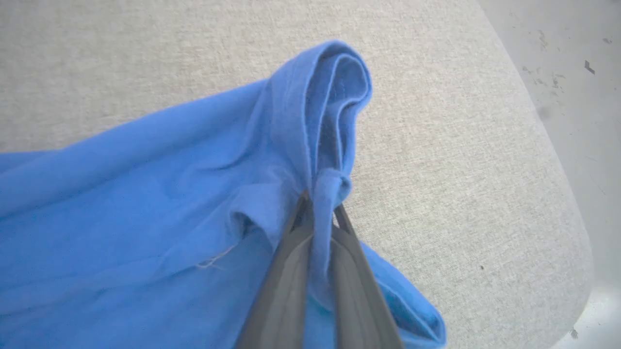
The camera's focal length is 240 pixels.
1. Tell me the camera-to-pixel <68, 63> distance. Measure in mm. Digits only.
126
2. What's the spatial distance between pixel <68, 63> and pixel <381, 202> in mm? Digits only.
200
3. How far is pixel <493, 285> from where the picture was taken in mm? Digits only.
160
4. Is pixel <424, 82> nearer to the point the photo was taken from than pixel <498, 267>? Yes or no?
no
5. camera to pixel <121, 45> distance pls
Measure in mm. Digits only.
135
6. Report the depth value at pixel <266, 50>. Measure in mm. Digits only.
157
